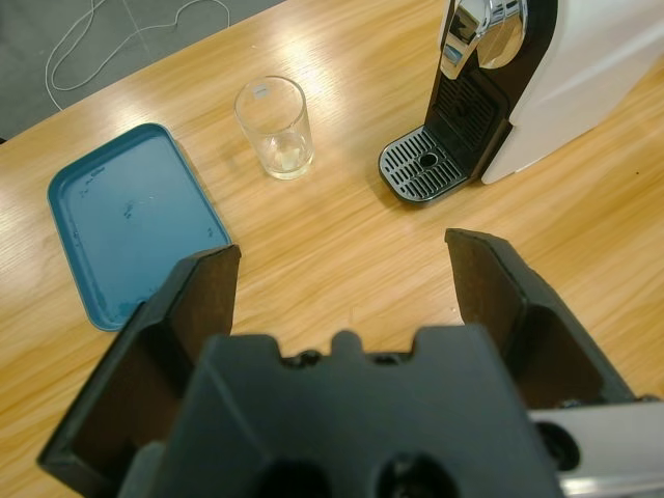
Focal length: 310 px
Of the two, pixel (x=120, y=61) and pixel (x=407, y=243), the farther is pixel (x=120, y=61).
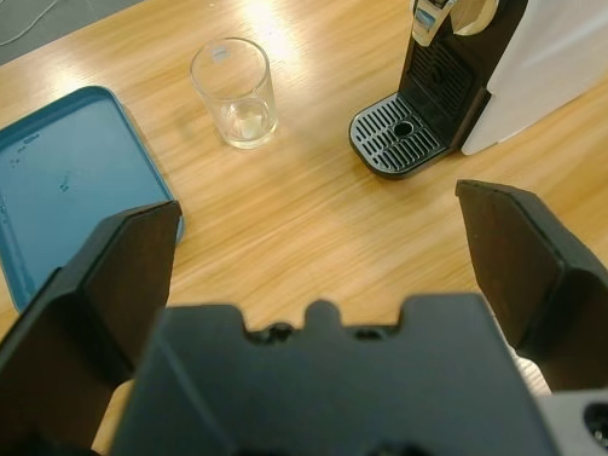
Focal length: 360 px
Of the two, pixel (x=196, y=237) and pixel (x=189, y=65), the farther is pixel (x=189, y=65).
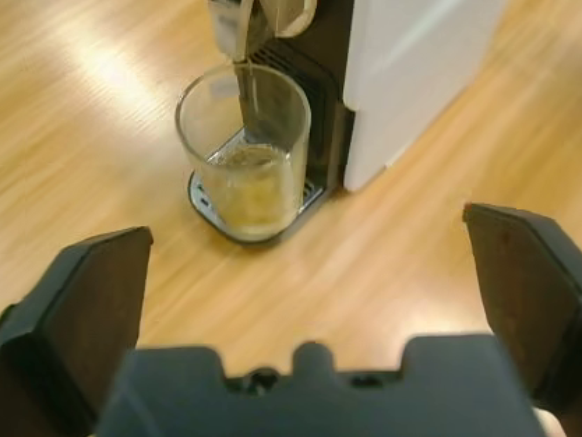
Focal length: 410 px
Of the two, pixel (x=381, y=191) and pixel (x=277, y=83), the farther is pixel (x=381, y=191).
